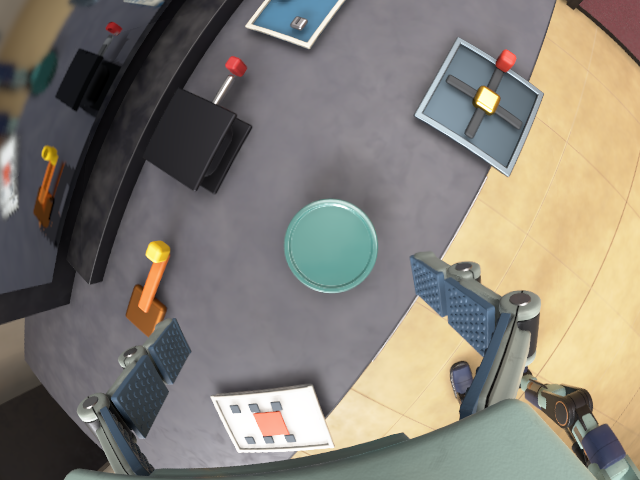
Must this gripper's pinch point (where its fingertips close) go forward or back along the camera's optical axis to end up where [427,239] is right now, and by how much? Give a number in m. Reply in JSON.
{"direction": "forward", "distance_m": 0.145}

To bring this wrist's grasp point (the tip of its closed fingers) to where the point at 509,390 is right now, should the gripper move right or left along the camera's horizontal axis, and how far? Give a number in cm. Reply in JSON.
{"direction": "right", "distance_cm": 6.5}

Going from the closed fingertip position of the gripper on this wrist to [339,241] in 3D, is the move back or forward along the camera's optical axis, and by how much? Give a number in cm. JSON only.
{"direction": "forward", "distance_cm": 12.7}

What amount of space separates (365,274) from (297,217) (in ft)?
0.28

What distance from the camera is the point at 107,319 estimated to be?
0.39 meters

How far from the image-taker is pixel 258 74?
325 mm

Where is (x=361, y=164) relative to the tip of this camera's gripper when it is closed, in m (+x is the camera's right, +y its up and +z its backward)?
(0.058, 0.119, -0.150)

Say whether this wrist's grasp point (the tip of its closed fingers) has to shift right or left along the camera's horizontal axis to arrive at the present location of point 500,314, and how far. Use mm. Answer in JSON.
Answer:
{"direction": "right", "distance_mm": 78}

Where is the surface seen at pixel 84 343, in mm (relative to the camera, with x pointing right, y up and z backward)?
(-420, -185, -407)

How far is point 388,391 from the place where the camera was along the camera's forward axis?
1.12 m

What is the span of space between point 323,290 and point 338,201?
88mm

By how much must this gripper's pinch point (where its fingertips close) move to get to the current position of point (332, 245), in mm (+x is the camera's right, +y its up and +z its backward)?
(26, 33, -128)

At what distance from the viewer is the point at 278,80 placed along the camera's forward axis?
1.056 feet

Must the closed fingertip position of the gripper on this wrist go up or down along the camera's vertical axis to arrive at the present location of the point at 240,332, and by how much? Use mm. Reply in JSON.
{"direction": "down", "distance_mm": 75}

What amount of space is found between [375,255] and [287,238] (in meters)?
0.09

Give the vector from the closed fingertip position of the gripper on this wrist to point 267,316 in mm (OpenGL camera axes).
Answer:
(-47, -51, -179)

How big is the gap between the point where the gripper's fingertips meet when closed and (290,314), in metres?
0.18

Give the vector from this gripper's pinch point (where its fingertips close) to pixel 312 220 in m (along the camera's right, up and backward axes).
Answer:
(0.007, 0.057, -0.130)

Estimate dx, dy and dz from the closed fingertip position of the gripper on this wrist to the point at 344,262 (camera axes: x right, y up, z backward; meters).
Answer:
(0.038, 0.016, -0.128)

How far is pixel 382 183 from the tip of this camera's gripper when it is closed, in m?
0.20
